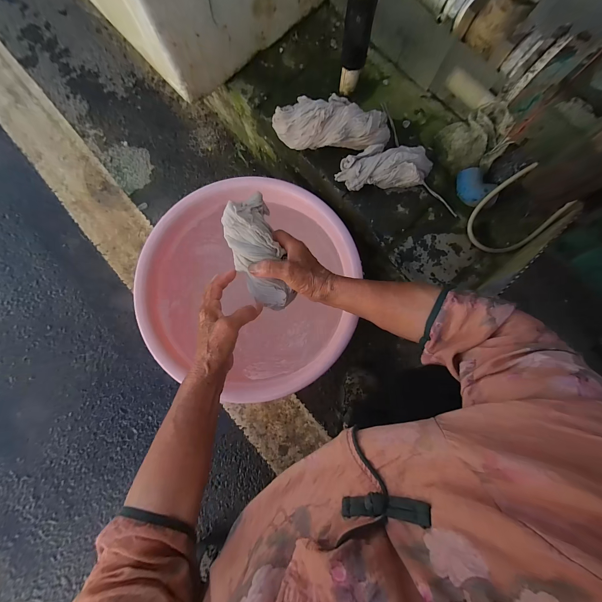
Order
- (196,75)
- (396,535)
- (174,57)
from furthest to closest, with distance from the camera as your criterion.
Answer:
(196,75), (174,57), (396,535)

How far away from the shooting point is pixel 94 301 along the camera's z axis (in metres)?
0.663

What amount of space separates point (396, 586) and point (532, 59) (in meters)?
0.456

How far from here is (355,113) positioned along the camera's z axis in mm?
415

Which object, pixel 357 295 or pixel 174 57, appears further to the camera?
pixel 174 57

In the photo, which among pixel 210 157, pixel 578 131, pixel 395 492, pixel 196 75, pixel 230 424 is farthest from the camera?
pixel 210 157

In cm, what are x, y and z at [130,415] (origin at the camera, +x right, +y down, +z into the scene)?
(-41.8, 28.1, 62.9)

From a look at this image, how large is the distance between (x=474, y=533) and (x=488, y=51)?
1.438 ft

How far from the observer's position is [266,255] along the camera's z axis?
0.357 metres

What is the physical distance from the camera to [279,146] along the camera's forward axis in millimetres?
533

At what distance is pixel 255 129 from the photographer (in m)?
0.566

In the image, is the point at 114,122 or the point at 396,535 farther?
the point at 114,122

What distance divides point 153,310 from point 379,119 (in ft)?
1.793

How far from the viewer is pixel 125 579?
23.0cm

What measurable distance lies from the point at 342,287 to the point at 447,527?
24.6cm

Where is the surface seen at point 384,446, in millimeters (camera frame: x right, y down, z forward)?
(68, 119, 208)

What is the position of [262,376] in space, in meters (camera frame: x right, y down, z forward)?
(-0.078, 0.154, 0.526)

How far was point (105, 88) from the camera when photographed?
29.11 inches

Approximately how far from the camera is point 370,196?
0.468 m

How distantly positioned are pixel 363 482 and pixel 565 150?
374 mm

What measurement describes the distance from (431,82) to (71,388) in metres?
1.045

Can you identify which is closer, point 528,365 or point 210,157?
point 528,365

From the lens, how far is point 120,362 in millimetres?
645
